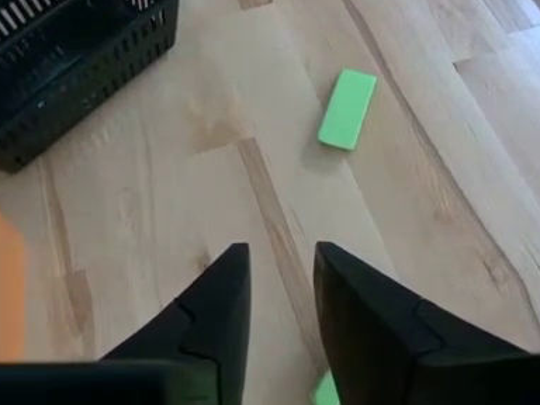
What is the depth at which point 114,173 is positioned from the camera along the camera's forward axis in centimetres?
25.9

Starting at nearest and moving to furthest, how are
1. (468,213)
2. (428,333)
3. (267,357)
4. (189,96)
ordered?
1. (428,333)
2. (267,357)
3. (468,213)
4. (189,96)

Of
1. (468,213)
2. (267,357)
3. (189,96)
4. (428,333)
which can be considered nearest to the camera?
(428,333)

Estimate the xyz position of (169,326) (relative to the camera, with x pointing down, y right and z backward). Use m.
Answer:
(0.018, -0.015, -0.067)

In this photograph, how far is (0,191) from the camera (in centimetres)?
25.4

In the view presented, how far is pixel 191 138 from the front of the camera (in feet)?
0.881

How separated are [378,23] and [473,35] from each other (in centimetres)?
6.0

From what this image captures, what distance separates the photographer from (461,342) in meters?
0.066

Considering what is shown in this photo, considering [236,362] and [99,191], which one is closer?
[236,362]

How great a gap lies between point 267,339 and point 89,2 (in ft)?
0.824

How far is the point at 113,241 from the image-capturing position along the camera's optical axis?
0.244 meters

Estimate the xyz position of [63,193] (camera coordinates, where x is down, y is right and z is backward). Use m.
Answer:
(-0.005, -0.116, -0.254)

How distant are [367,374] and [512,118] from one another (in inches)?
9.58

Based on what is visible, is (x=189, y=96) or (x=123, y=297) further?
(x=189, y=96)

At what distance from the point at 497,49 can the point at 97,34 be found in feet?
0.844

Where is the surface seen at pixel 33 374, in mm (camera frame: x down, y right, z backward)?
(13, -18, -35)

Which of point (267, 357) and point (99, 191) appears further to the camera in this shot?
point (99, 191)

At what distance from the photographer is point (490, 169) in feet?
0.856

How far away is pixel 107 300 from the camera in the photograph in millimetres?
232

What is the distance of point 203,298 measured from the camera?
7.7 centimetres

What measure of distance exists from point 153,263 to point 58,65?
0.491 ft

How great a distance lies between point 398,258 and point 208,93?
0.146 m

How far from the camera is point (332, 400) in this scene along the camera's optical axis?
0.681 feet
